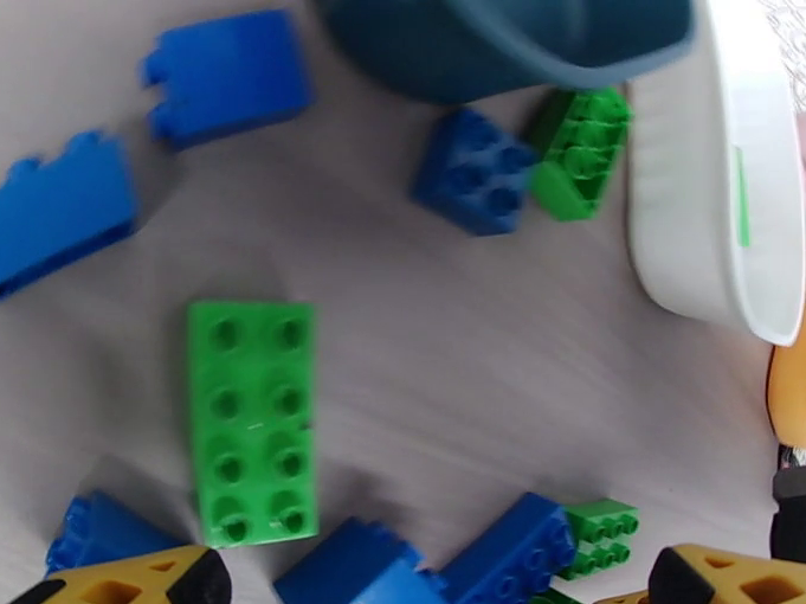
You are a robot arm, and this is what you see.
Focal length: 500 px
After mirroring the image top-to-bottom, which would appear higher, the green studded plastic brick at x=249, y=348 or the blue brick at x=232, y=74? the green studded plastic brick
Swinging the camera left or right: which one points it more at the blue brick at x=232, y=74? left
